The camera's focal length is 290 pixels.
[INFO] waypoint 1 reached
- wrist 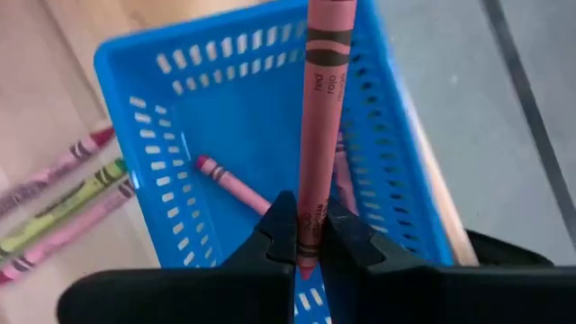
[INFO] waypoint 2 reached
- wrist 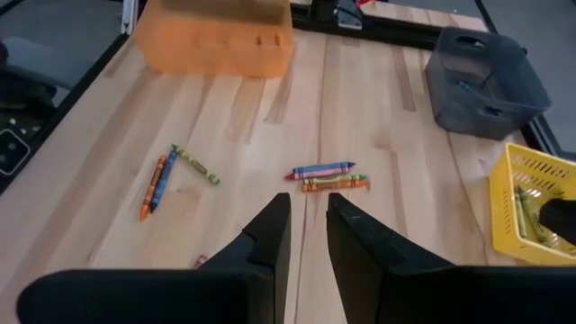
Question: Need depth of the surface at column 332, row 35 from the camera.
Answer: 62 centimeters

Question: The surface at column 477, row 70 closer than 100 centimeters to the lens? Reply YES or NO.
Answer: YES

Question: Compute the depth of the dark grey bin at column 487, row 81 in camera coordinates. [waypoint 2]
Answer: 57 centimeters

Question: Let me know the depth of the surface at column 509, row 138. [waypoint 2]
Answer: 49 centimeters

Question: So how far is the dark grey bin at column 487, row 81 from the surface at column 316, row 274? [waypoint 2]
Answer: 52 centimeters

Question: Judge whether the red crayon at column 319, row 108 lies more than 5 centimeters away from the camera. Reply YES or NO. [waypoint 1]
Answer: YES

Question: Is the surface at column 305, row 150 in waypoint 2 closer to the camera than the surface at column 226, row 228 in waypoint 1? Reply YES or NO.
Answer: NO

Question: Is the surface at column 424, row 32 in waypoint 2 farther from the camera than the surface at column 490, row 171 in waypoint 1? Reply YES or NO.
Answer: NO

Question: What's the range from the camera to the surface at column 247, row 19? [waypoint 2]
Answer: 60 centimeters

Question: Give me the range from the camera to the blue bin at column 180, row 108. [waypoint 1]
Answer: 16 centimeters

